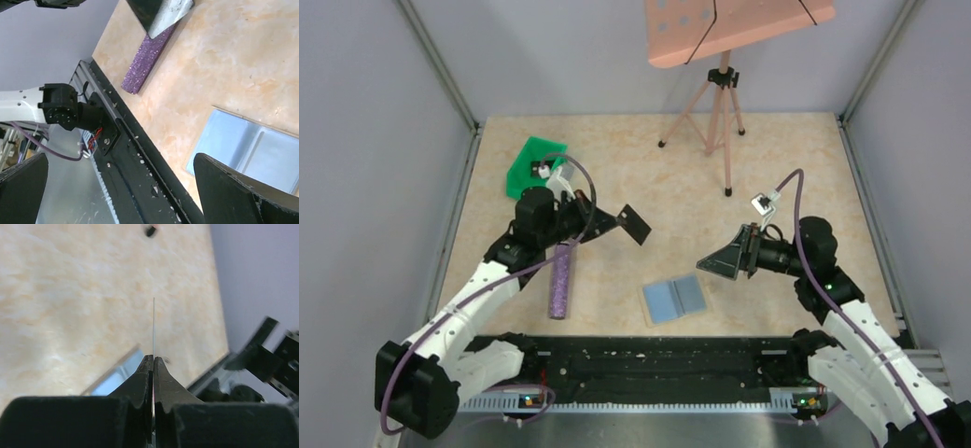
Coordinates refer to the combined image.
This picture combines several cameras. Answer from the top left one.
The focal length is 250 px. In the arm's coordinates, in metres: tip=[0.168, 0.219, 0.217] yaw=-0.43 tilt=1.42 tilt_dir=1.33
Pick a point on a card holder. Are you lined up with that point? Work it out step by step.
Card holder: at (256, 155)
Going straight down, the gripper lands at: (271, 195)
Gap right in the picture ≈ -0.003 m
Gap up in the picture ≈ 0.044 m
Picture right, in the arm's axes = (cos(yaw), sin(yaw)) = (cos(-0.43), sin(-0.43)) = (0.909, -0.417)
Picture up, in the arm's axes = (-sin(yaw), cos(yaw)) = (0.417, 0.909)
Move = gap right × picture right + gap up × picture up = -0.003 × (0.909, -0.417) + 0.044 × (0.417, 0.909) = (0.016, 0.041) m
New position = tip + move = (0.168, 0.219) + (0.016, 0.041) = (0.184, 0.260) m
Distance to move = √(0.016² + 0.041²) = 0.044 m
Lined up (within 0.02 m)? 0.044 ≥ 0.02, so no
